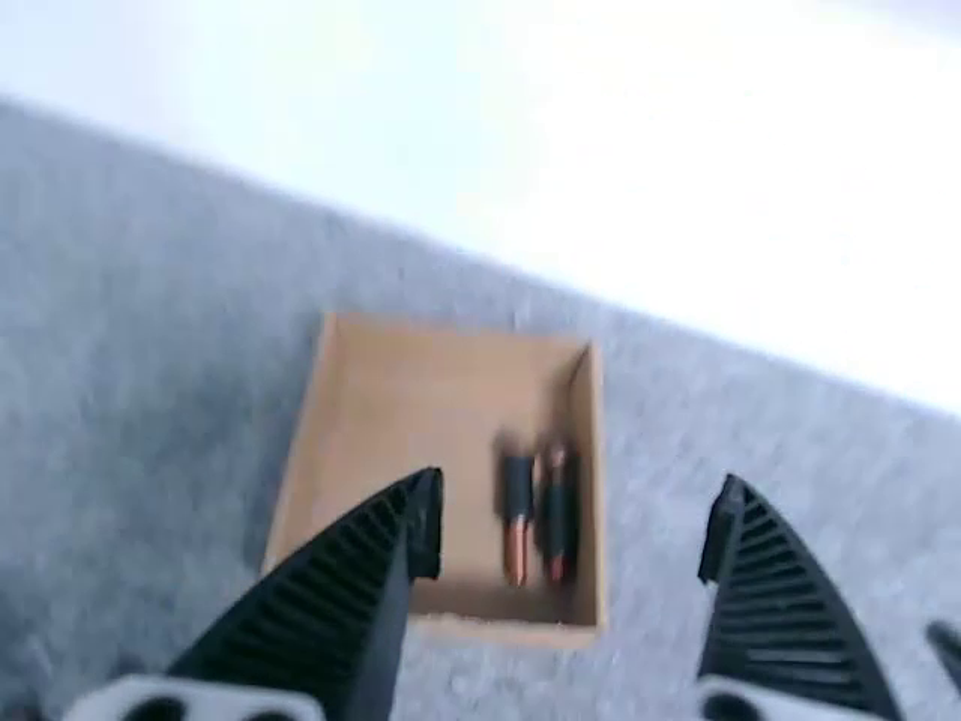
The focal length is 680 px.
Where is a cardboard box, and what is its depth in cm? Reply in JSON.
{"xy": [406, 397], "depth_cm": 39.7}
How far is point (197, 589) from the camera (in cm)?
33.3
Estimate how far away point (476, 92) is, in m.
0.360
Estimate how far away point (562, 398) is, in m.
0.404
